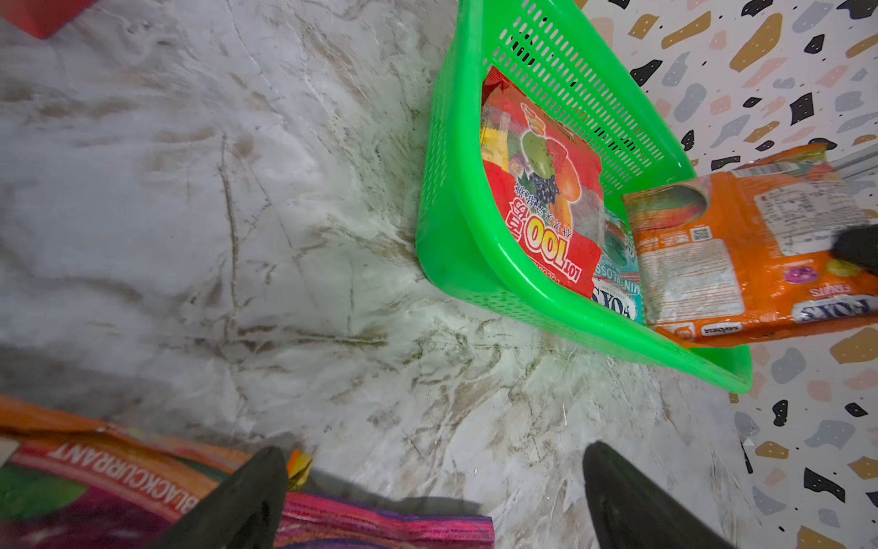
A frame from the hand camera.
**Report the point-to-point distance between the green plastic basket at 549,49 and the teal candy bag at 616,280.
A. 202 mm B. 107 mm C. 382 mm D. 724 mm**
A

